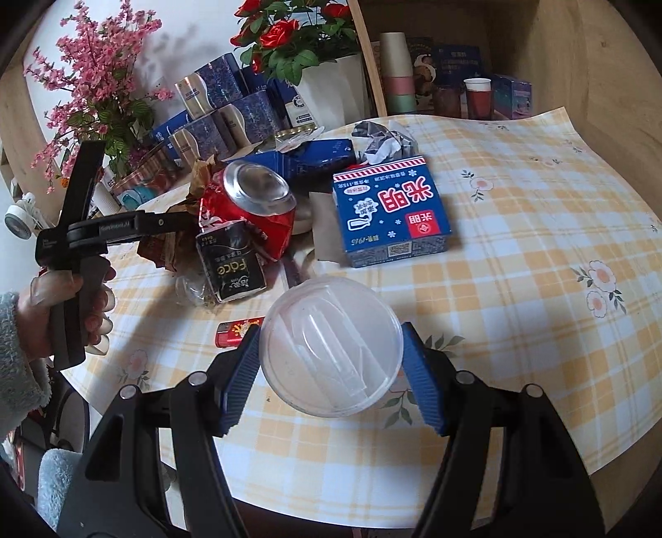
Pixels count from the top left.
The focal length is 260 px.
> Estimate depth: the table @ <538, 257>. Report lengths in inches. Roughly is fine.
around 7 inches
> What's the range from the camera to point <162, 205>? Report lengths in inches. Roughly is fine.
around 21 inches
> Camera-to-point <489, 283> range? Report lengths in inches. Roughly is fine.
around 7 inches
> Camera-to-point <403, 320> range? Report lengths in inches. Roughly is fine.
around 7 inches
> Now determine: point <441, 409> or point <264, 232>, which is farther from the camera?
point <264, 232>
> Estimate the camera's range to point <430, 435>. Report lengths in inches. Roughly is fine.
around 5 inches
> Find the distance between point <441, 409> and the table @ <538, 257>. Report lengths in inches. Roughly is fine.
around 8 inches
